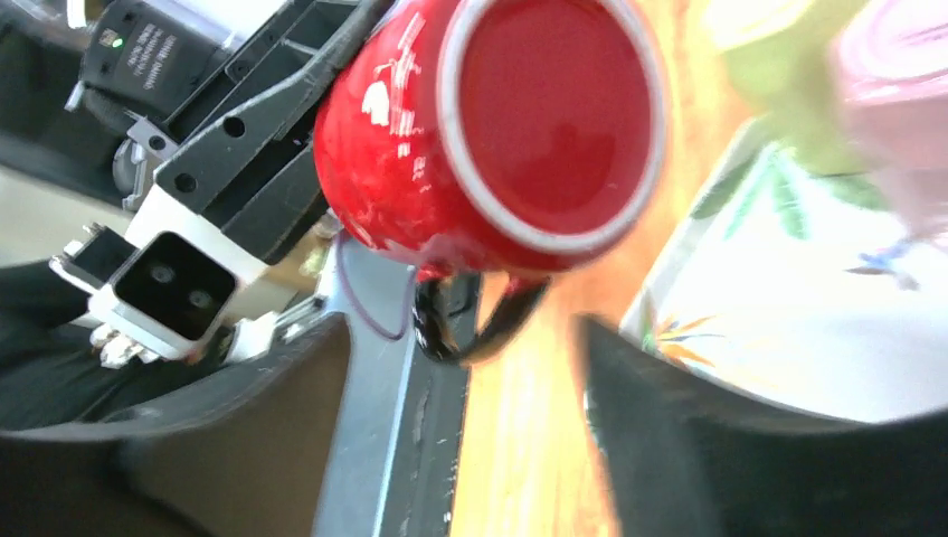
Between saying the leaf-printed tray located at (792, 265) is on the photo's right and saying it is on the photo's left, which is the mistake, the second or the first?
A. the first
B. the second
B. the second
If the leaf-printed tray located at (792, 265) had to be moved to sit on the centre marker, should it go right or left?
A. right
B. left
B. left
